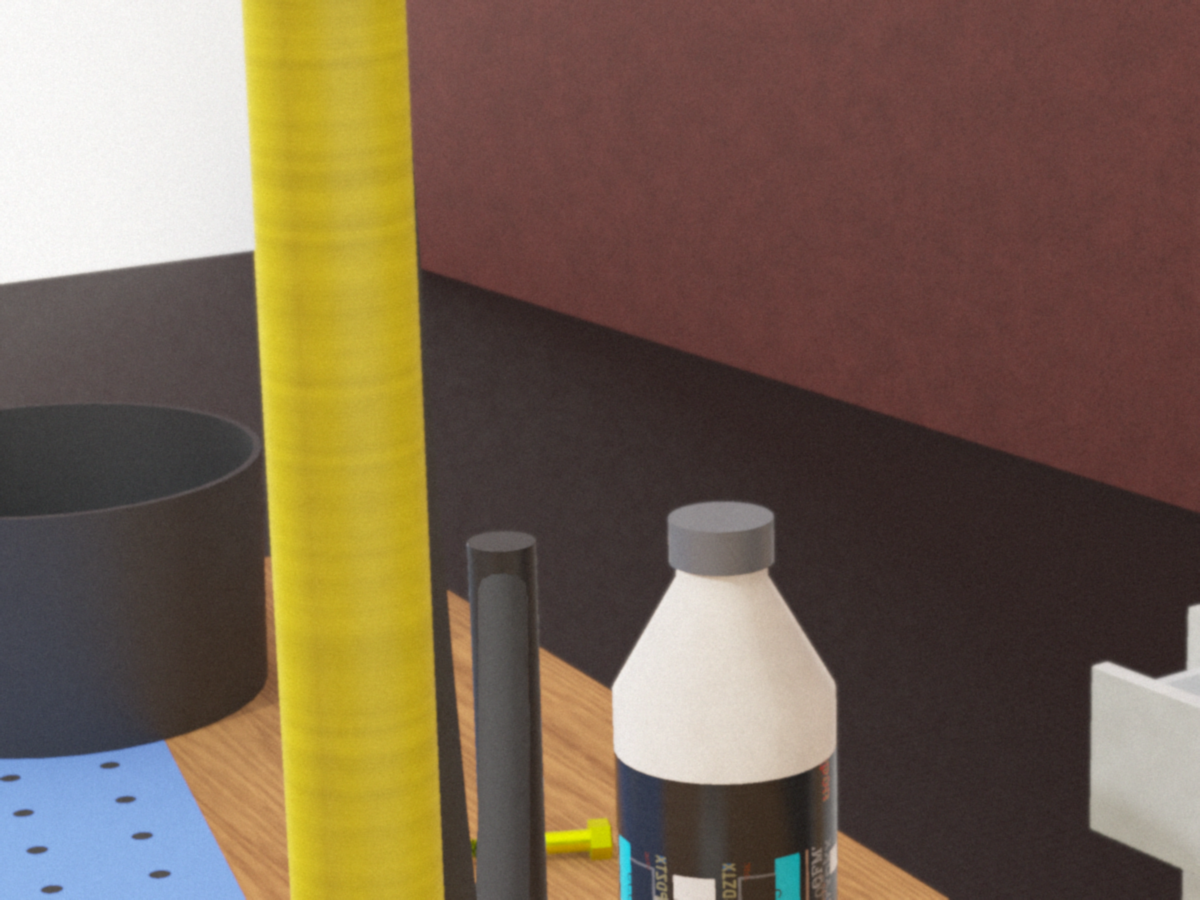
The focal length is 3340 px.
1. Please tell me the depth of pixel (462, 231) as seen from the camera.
5.72 m
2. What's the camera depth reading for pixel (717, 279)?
5.12 m
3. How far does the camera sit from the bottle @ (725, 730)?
0.93 m
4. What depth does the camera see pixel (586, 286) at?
5.43 m
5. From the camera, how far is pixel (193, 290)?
5.73 m
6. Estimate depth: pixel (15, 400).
5.04 m
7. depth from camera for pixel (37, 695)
1.25 m
